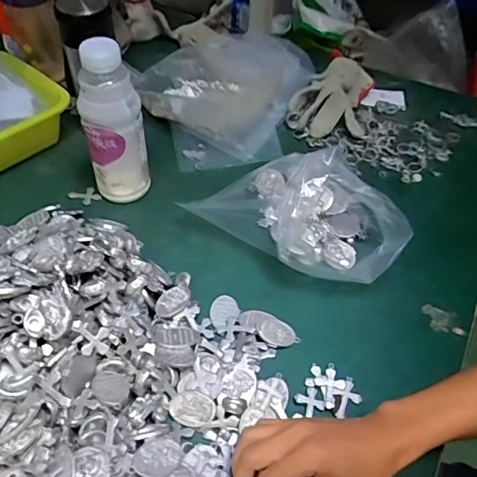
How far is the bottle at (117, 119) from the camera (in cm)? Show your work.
Edge pixels: (92, 37), (133, 201)
True span: about 19.7 cm
Span in the image = sqrt((133 - 92)^2 + (201 - 37)^2) = 169 px
Focal length: about 480 px
Distance = focal length * true span / span in the image = 480 * 19.7 / 169 = 56.0 cm
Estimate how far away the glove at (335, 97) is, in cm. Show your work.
Edge pixels: (287, 118), (373, 80)
True span: about 14.5 cm
Span in the image = sqrt((373 - 287)^2 + (118 - 80)^2) = 94 px
Distance = focal length * true span / span in the image = 480 * 14.5 / 94 = 74.0 cm
